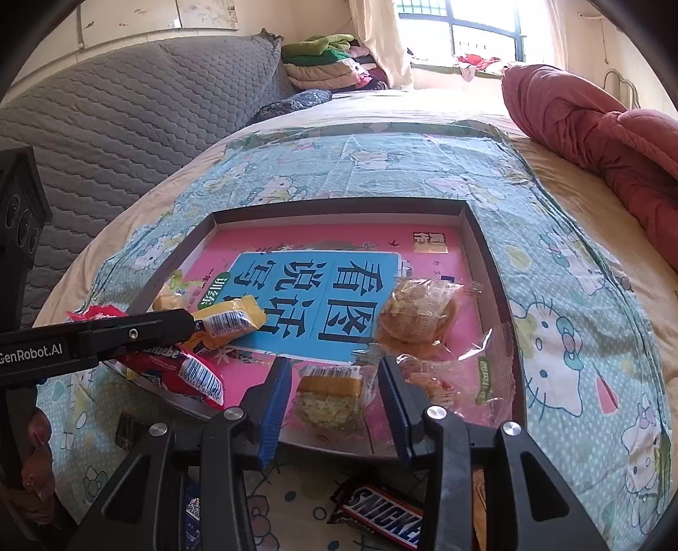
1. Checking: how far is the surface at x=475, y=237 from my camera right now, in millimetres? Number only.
198
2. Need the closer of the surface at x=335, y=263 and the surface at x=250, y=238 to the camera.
surface at x=335, y=263
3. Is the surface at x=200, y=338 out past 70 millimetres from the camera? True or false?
true
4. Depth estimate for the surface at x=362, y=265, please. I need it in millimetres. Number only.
224
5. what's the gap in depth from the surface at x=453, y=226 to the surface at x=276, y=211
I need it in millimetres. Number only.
41
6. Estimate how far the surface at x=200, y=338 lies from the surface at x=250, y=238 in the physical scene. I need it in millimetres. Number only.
152
